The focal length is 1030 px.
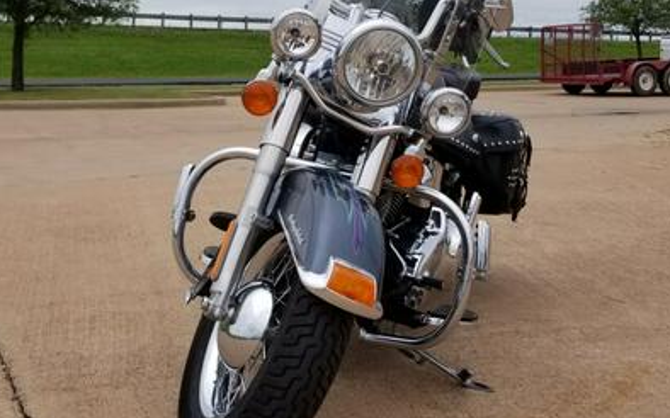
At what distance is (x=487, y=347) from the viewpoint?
405 centimetres

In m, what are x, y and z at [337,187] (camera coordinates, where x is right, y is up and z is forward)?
(0.01, 0.06, 2.99)

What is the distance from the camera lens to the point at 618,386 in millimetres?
3625

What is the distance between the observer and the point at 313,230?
2.79m

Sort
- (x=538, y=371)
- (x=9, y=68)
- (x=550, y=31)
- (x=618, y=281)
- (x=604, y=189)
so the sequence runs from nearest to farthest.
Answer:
1. (x=538, y=371)
2. (x=618, y=281)
3. (x=604, y=189)
4. (x=550, y=31)
5. (x=9, y=68)

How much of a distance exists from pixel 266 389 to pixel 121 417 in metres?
0.89

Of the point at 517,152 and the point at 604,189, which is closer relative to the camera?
the point at 517,152

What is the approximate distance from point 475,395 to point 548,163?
18.5ft

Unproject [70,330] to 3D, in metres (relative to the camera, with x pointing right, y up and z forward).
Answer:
(-1.08, -0.49, 4.18)

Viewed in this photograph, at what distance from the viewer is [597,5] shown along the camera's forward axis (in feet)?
129

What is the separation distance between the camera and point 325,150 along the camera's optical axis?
3283 mm

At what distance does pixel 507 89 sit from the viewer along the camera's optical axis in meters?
23.6

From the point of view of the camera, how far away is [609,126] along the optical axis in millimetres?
13196

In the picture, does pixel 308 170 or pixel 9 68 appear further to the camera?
pixel 9 68

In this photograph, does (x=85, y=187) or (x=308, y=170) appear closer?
(x=308, y=170)

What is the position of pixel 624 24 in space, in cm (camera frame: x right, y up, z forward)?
(1104, 702, 3936)

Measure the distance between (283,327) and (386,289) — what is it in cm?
77

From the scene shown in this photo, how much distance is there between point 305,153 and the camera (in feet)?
10.6

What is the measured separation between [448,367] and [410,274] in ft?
1.53

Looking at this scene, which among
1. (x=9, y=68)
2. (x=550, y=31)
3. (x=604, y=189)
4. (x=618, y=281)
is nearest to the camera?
(x=618, y=281)

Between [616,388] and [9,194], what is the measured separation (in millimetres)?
5036

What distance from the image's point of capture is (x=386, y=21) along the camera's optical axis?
2.95m

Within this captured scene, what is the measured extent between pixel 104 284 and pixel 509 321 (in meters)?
1.92
